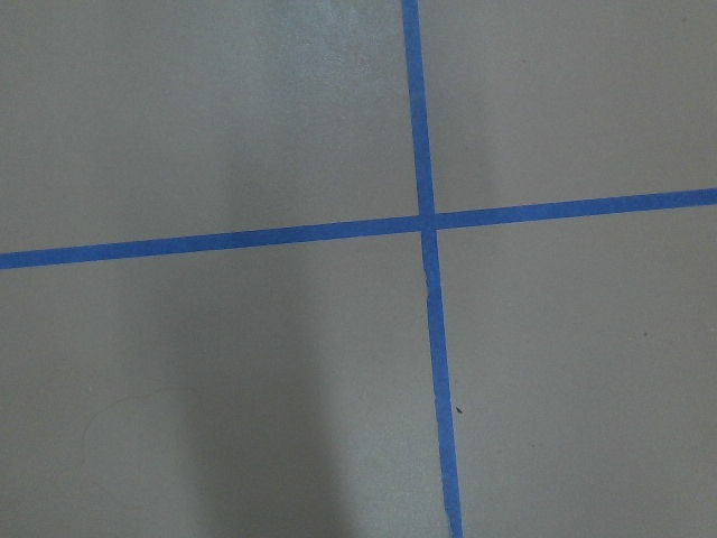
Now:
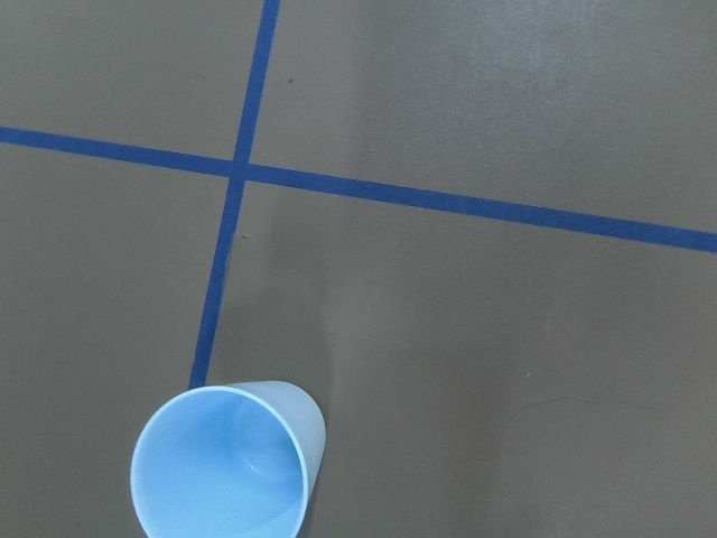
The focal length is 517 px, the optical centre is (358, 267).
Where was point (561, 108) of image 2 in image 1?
[51, 165]
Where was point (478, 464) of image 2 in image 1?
[70, 475]
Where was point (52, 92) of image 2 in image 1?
out of view
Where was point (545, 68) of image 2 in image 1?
[29, 135]
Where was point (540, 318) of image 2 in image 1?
[84, 343]
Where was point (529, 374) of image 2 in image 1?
[88, 391]
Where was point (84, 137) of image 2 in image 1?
out of view
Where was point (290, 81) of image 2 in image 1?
out of view
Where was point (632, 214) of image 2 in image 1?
[130, 238]
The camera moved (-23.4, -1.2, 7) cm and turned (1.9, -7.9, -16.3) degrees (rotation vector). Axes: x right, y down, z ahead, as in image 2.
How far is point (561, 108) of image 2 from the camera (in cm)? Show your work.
Same point in image 1: (51, 165)
Lens distortion: small
With the camera's turn undone = (51, 165) rotated by (-1.9, 7.9, 16.3) degrees = (176, 122)
Shift in x = 176 - 561 = -385 px
Pixels from centre = 176 - 358 = -182 px
Depth = (focal length · move right - pixels from centre · move ahead) / shift = (517 · (-23.4) - (-182) · 7) / (-385) = (-12097.8 - (-1274)) / (-385) = -10823.8 / (-385) = 28.1 cm
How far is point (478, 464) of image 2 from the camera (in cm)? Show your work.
Same point in image 1: (70, 475)
Lens distortion: small
With the camera's turn undone = (70, 475) rotated by (-1.9, 7.9, 16.3) degrees = (109, 405)
Shift in x = 109 - 478 = -369 px
Pixels from centre = 109 - 358 = -249 px
Depth = (focal length · move right - pixels from centre · move ahead) / shift = (517 · (-23.4) - (-249) · 7) / (-369) = (-12097.8 - (-1743)) / (-369) = -10354.8 / (-369) = 28.1 cm
